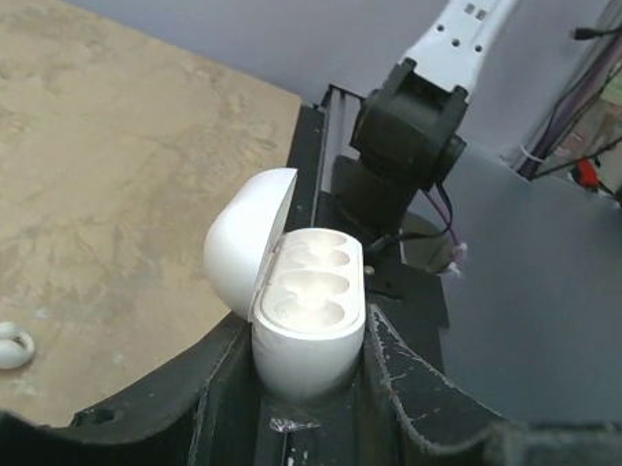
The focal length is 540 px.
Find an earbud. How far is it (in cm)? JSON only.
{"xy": [14, 351], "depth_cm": 28.2}
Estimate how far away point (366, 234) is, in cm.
49.1
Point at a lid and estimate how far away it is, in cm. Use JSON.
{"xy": [245, 231], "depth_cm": 10.8}
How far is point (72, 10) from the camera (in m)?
0.633
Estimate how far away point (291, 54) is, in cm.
71.1
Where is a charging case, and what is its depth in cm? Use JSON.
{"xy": [295, 283], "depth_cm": 12.0}
